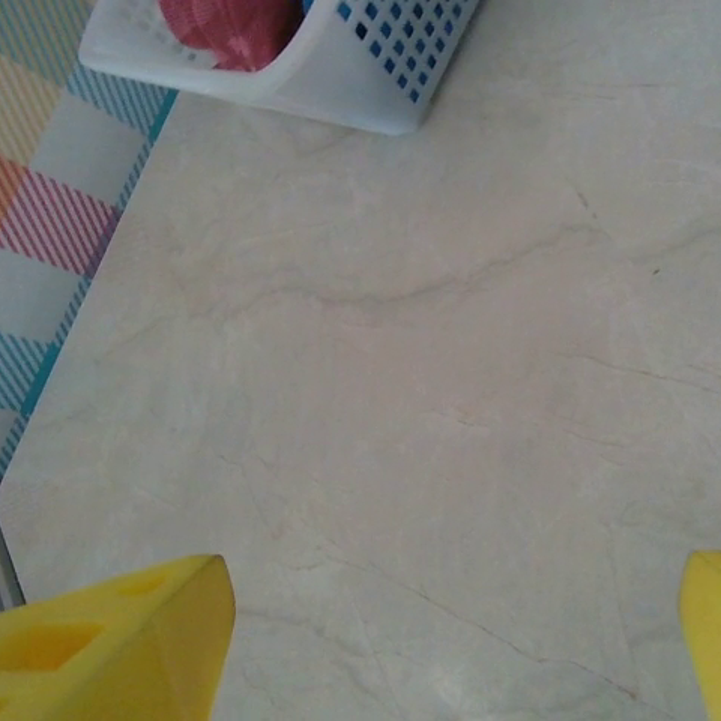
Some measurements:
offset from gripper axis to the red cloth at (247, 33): 12.7 centimeters left, 9.5 centimeters up
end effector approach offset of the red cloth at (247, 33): 35.1 centimeters
